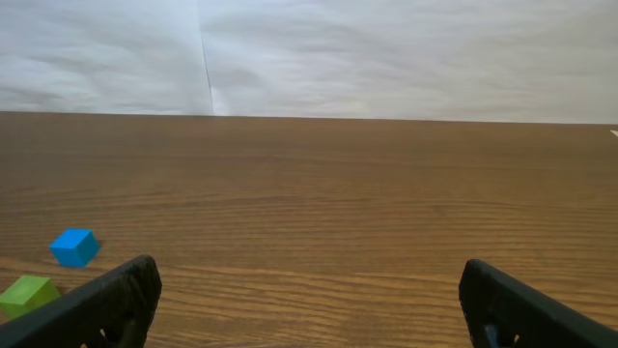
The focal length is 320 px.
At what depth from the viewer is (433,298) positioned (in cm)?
28.8

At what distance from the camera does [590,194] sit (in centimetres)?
41.9

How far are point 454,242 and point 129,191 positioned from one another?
0.41 m

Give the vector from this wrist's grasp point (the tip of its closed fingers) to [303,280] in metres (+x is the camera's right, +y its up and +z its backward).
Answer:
(-0.004, -0.069, -0.206)

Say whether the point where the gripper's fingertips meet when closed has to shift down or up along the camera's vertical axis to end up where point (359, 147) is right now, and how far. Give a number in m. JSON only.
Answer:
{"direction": "up", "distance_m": 0.081}

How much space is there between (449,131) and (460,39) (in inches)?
6.22

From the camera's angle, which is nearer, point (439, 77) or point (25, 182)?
point (25, 182)

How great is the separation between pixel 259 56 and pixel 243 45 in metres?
0.03

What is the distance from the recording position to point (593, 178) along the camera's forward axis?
17.80 inches

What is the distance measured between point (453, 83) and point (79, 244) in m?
0.61

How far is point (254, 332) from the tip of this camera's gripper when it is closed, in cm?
19.4

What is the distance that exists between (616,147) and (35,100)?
109.7 centimetres

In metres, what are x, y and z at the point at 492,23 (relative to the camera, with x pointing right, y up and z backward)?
(0.306, 0.254, -0.518)

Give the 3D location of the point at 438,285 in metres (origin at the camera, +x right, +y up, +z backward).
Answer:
(0.125, -0.103, -0.299)

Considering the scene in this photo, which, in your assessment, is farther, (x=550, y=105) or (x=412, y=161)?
(x=550, y=105)

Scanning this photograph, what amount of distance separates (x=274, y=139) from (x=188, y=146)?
0.14 metres

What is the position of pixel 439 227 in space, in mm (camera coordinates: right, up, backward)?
(154, -58, -366)

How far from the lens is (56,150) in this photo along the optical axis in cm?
52.4

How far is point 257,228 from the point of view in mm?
367

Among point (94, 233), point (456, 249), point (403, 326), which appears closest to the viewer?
point (403, 326)

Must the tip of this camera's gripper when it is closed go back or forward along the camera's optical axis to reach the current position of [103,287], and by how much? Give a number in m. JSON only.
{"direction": "back", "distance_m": 0.021}

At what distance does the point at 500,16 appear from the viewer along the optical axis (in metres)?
0.51

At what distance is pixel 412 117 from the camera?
2.034ft

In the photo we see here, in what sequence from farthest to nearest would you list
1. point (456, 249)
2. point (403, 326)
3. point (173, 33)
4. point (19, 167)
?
point (173, 33) → point (19, 167) → point (456, 249) → point (403, 326)

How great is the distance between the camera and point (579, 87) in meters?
0.57

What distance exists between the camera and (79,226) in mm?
369

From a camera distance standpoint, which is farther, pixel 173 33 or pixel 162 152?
pixel 173 33
